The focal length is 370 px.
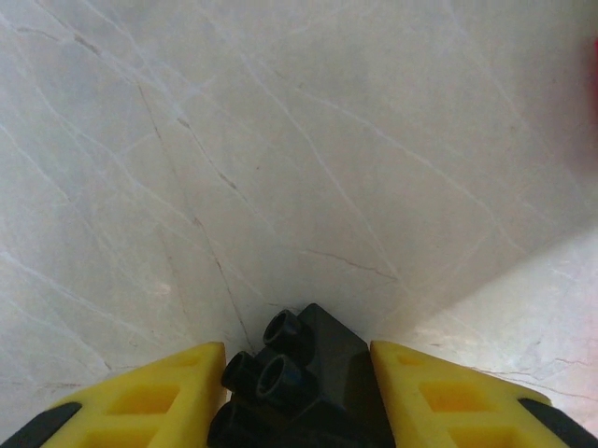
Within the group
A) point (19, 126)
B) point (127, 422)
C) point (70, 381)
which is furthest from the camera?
point (70, 381)

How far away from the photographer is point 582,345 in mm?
97

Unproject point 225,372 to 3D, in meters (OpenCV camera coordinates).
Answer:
(-0.015, 0.034, 0.083)

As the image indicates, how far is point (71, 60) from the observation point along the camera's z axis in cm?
7.4

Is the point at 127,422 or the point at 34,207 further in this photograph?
the point at 34,207

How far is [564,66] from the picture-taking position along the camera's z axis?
2.95 inches

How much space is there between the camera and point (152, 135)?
0.260ft

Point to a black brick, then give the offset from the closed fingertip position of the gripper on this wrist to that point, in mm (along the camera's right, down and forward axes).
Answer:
[322, 350], offset (6, -8, -13)

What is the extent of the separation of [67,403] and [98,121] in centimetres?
5.6

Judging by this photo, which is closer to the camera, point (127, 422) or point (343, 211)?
point (127, 422)

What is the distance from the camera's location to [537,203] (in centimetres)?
8.5

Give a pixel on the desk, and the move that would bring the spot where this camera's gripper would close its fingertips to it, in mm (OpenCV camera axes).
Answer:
(281,140), offset (-3, -54, -13)

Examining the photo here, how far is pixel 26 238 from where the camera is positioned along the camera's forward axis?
8.7 centimetres

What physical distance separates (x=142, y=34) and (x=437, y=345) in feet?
0.333

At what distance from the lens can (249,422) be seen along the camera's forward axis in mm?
74

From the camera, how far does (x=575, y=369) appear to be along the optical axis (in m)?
0.100

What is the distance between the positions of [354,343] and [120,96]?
0.078 metres

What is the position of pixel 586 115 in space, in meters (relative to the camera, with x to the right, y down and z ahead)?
(0.063, -0.024, 0.078)

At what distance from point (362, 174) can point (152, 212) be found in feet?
0.160
